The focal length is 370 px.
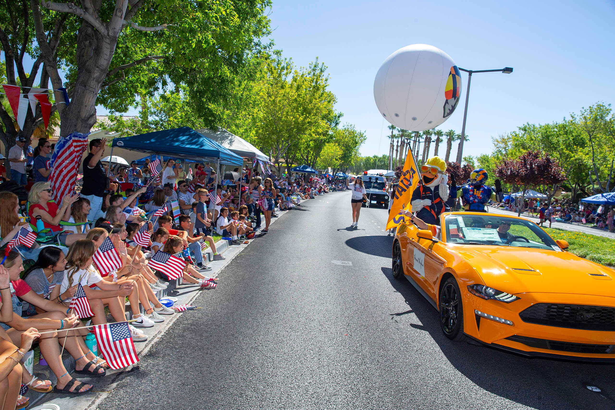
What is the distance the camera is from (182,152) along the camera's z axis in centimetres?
998

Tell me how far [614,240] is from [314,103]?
20711 millimetres

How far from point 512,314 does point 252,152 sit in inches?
493

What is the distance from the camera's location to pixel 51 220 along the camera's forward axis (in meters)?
5.33

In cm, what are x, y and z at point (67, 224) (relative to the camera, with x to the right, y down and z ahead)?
(-359, 29, 554)

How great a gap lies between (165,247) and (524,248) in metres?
5.05

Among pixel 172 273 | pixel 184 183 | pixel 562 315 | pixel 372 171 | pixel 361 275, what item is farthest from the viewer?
pixel 372 171

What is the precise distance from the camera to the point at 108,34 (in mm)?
7594

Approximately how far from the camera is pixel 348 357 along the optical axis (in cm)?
392

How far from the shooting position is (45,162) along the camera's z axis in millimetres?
7660

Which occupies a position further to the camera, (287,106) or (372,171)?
(372,171)

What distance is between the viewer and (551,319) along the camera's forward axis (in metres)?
3.48

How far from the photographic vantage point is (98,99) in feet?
53.4

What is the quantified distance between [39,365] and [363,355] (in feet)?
10.0

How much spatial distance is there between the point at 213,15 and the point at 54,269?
7.30 meters

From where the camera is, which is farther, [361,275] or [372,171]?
[372,171]

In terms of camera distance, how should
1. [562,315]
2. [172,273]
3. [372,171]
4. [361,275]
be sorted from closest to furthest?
[562,315]
[172,273]
[361,275]
[372,171]

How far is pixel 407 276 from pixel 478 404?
3326 millimetres

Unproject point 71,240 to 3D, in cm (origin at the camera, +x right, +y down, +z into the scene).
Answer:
(-332, 50, 522)

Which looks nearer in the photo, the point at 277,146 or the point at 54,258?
the point at 54,258

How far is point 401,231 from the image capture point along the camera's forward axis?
6.92 m

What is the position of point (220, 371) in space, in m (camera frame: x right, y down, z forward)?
(-0.83, 1.58, 3.52)

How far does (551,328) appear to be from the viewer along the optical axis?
3.43 metres
